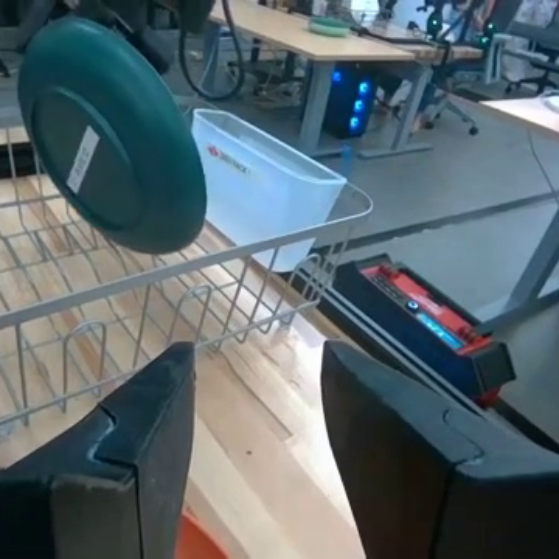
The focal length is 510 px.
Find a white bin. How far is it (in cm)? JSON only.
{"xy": [275, 188], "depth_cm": 45.5}
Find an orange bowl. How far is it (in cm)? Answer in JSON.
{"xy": [191, 534], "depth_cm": 27.8}
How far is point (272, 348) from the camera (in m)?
0.477
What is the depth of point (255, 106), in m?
3.728
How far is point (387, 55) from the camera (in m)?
2.650
